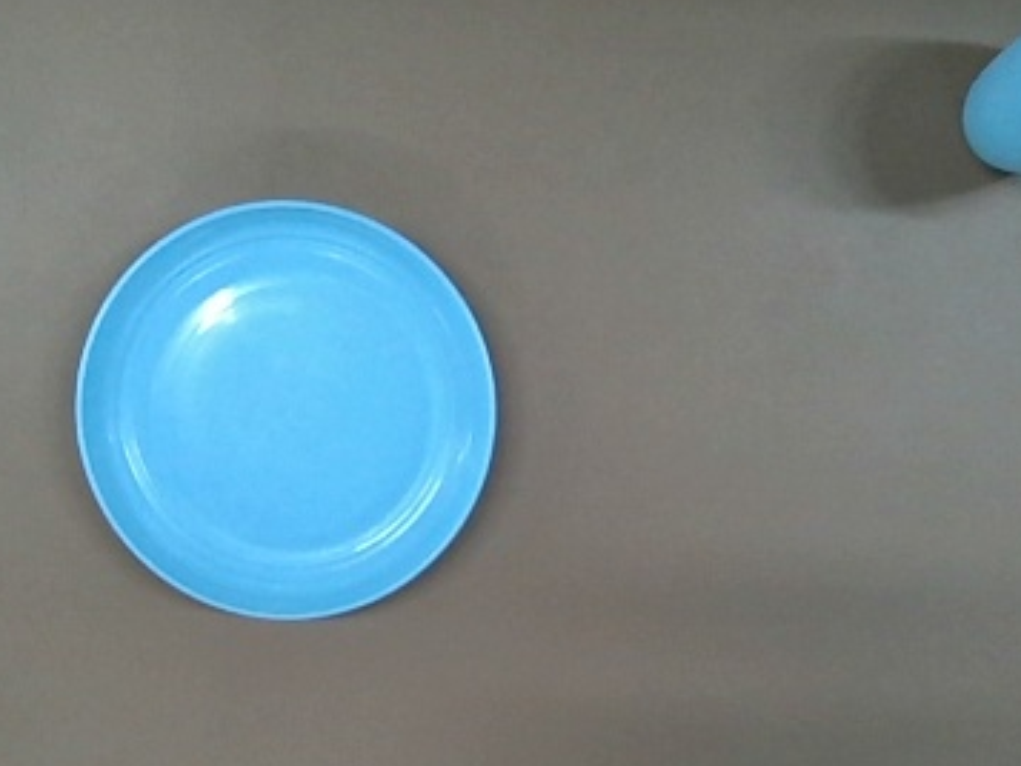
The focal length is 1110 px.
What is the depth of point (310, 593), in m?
0.546
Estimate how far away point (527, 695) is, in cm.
57.0
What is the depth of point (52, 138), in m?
0.529
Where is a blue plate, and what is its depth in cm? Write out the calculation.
Position in the image: (287, 410)
Edge pixels: (75, 410), (499, 410)
Span in pixels = 499 − 75 = 424 px
Real span ≈ 20.3 cm
Distance from the camera = focal length × real span ÷ span in pixels = 1110 × 20.3 ÷ 424 = 53.1 cm
